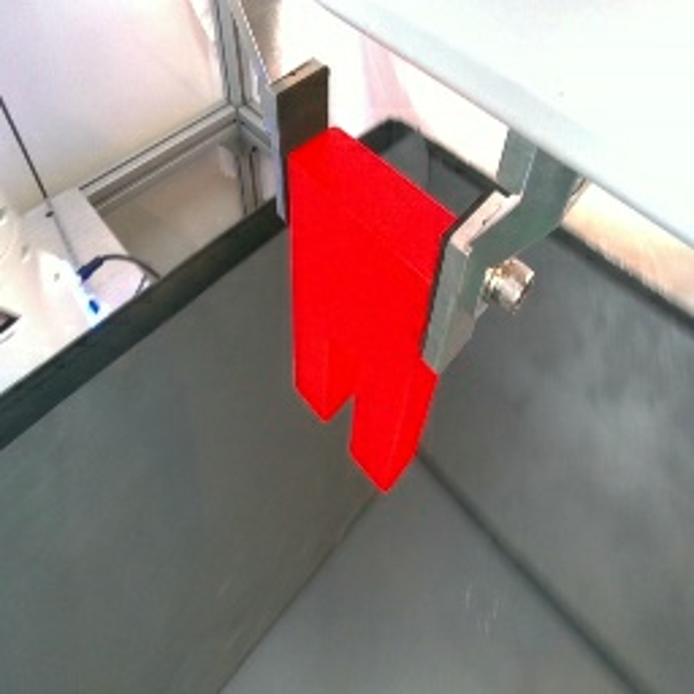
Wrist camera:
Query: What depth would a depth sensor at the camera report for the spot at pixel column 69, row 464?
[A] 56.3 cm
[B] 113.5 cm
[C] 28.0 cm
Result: C
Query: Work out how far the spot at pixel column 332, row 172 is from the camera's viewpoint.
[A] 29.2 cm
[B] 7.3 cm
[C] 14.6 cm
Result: C
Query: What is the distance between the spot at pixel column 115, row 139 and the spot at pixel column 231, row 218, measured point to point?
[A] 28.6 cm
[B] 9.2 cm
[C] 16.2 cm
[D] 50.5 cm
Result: A
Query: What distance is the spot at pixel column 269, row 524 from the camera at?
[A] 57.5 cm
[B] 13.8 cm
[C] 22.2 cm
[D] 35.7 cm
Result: D
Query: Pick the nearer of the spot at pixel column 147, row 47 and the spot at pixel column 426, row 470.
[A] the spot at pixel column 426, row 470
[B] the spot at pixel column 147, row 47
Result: A
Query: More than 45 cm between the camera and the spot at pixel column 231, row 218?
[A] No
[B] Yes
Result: B
